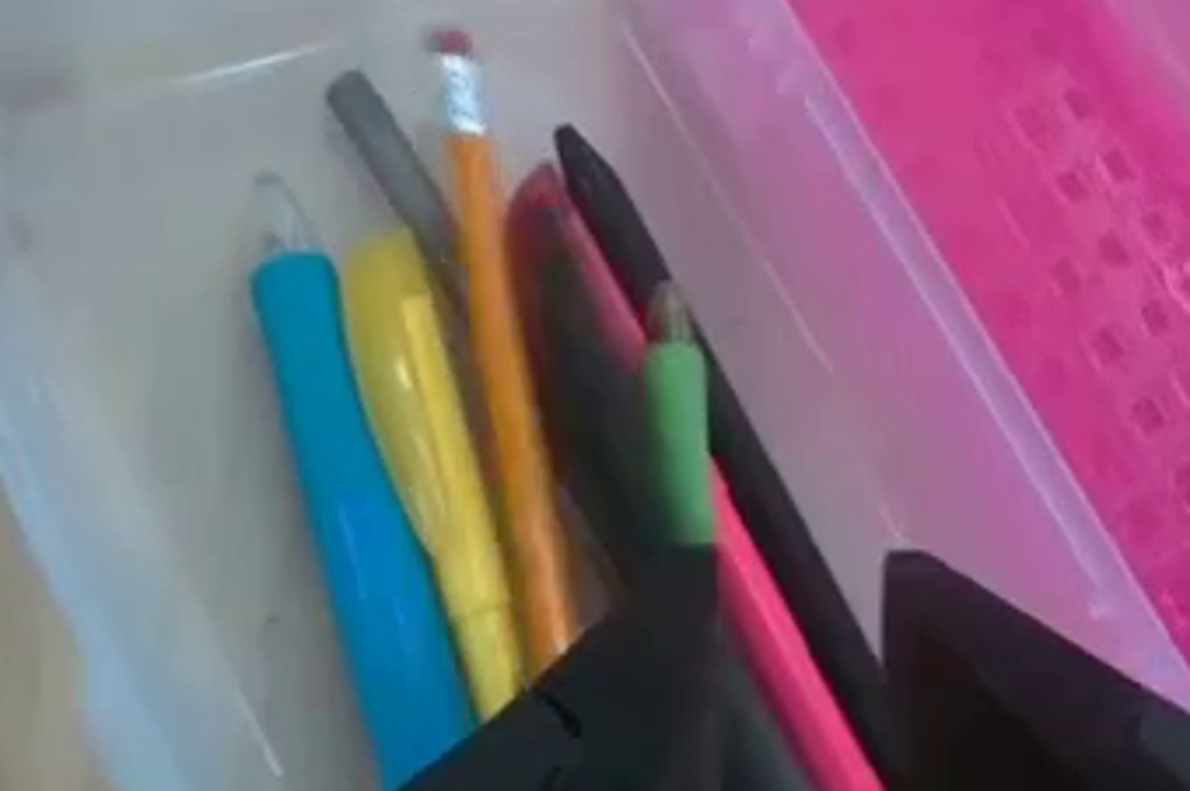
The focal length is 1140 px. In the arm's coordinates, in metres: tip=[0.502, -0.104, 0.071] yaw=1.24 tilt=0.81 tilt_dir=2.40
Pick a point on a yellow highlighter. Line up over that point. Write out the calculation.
Yellow highlighter: pixel (393, 323)
Where the gripper would land: (560, 686)
Error right in the picture ≈ -0.034 m
Error up in the picture ≈ 0.050 m
Picture right, in the arm's axes = (cos(yaw), sin(yaw)) = (cos(1.24), sin(1.24)) = (0.325, 0.946)
Picture up, in the arm's axes = (-sin(yaw), cos(yaw)) = (-0.946, 0.325)
Move = error right × picture right + error up × picture up = -0.034 × (0.325, 0.946) + 0.050 × (-0.946, 0.325) = (-0.058, -0.016) m
New position = tip + move = (0.502, -0.104) + (-0.058, -0.016) = (0.444, -0.120) m
Length of the move = √((-0.058)² + (-0.016)²) = 0.060 m
Lined up before the move (within 0.02 m)? 0.060 ≥ 0.02, so no
